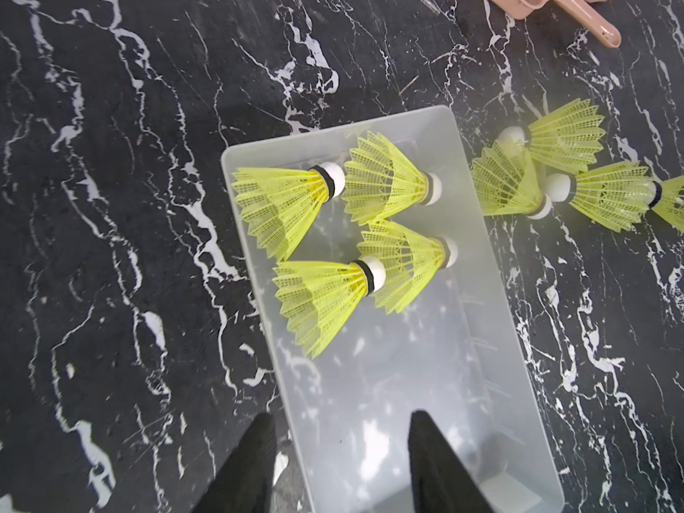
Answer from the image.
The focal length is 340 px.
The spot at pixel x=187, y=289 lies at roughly 25 cm from the camera.
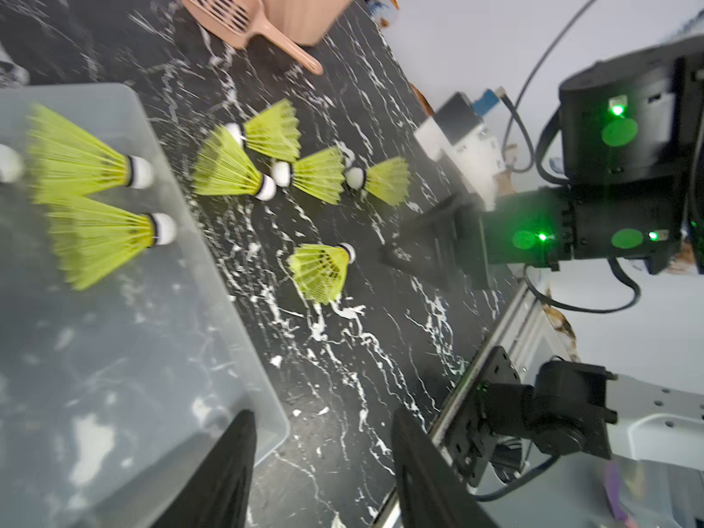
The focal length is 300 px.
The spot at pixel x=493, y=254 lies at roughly 25 cm from the camera.
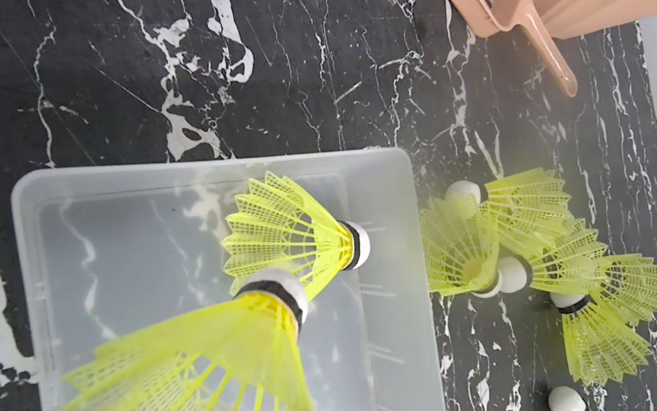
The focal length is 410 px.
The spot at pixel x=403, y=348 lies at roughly 23 cm from the camera.
